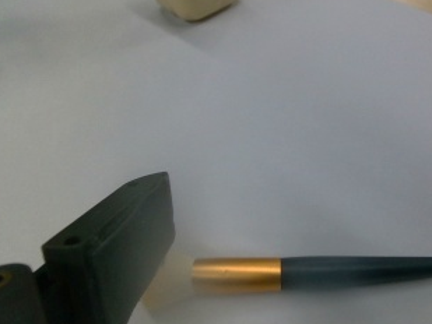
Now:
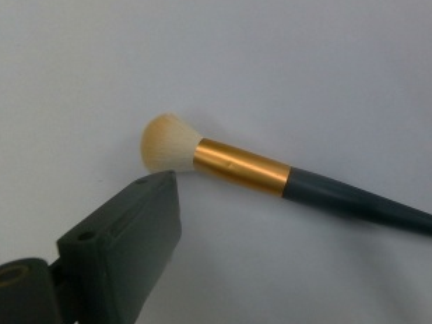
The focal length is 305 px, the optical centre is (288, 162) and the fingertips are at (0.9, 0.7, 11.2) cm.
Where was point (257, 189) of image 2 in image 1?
[256, 288]
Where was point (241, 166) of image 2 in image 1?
[236, 272]
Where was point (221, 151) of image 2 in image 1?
[215, 264]
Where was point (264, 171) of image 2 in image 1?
[258, 268]
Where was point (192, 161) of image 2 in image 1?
[191, 282]
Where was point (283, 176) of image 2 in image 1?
[276, 268]
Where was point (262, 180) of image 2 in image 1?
[258, 278]
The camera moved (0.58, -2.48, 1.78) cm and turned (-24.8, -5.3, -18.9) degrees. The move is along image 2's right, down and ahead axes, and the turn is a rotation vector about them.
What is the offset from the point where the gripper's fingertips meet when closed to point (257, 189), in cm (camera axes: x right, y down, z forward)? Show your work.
Match in image 1: (256, 288)
Lens distortion: small
With the camera's turn undone = (256, 288) rotated by (24.8, 5.3, 18.9) degrees = (270, 140)
Shift in y = 140 - 189 = -49 px
Pixels from centre = 140 - 162 = -22 px
Depth = (focal length × move down - pixels from centre × move ahead) / shift = (305 × (-2.48) - (-22) × 1.78) / (-49) = (-756.4 - (-39.16)) / (-49) = -717.24 / (-49) = 14.6 cm
Right of the camera = (x - centre x) × depth / focal length = (257 - 288) × 14.6 / 305 = -1.5 cm
Down from the camera = (y - centre y) × depth / focal length = (189 - 162) × 14.6 / 305 = 1.3 cm
Offset = (right, down, depth) - fingertips = (-1.5, 1.3, 14.6) - (0.9, 0.7, 11.2) = (-2.4, 0.6, 3.4) cm
If I closed now, would that point be between the fingertips? no
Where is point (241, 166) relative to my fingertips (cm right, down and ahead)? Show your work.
Match in image 1: (236, 272)
Lens distortion: small
With the camera's turn undone = (236, 272) rotated by (24.8, 5.3, 18.9) degrees = (257, 120)
Shift in y = 120 - 166 = -46 px
Pixels from centre = 120 - 162 = -42 px
Depth = (focal length × move down - pixels from centre × move ahead) / shift = (305 × (-2.48) - (-42) × 1.78) / (-46) = (-756.4 - (-74.76)) / (-46) = -681.64 / (-46) = 14.8 cm
Right of the camera = (x - centre x) × depth / focal length = (241 - 288) × 14.8 / 305 = -2.3 cm
Down from the camera = (y - centre y) × depth / focal length = (166 - 162) × 14.8 / 305 = 0.2 cm
Offset = (right, down, depth) - fingertips = (-2.3, 0.2, 14.8) - (0.9, 0.7, 11.2) = (-3.2, -0.5, 3.6) cm
If I closed now, would that point be between the fingertips? no
